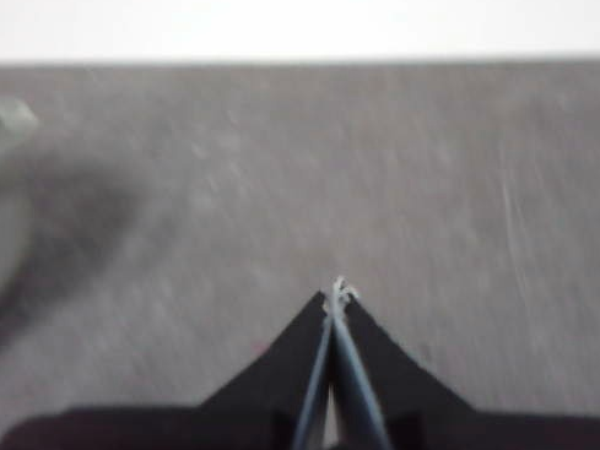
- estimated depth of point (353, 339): 104 millimeters
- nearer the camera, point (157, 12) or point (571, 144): Point (571, 144)
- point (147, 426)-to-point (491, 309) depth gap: 270 millimeters
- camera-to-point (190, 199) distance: 451 millimeters
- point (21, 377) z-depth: 307 millimeters
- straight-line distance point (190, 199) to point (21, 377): 185 millimeters
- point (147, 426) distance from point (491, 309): 301 millimeters
